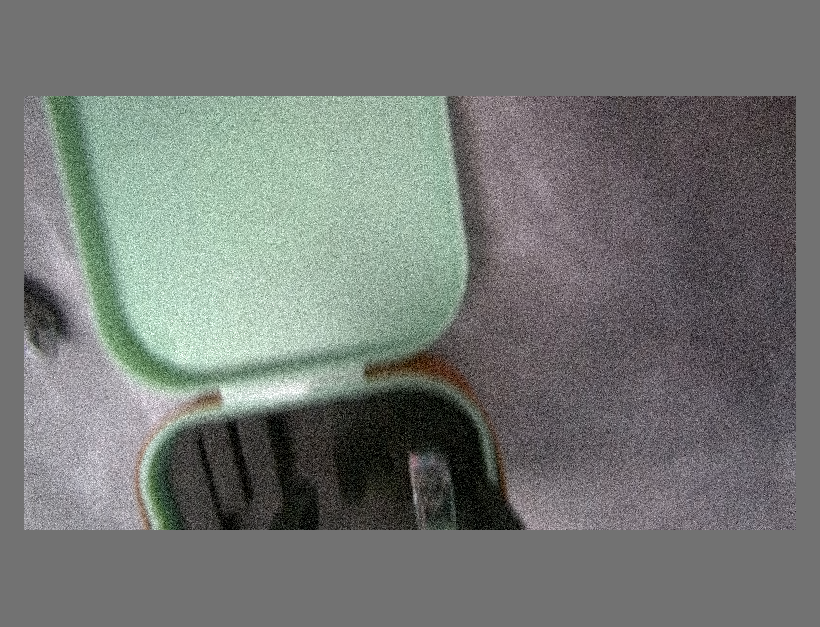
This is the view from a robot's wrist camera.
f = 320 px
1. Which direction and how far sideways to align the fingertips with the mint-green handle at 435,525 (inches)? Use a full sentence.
The horizontal offset in the image from the tool tip to the mint-green handle at 435,525 is 0.7 inches to the right.
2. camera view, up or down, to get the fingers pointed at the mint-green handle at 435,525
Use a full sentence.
To point right at the mint-green handle at 435,525, the image-frame shift for the gripper is down.
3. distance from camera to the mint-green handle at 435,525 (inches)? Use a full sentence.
Looking through the camera, the mint-green handle at 435,525 is about 4.1 inches away.
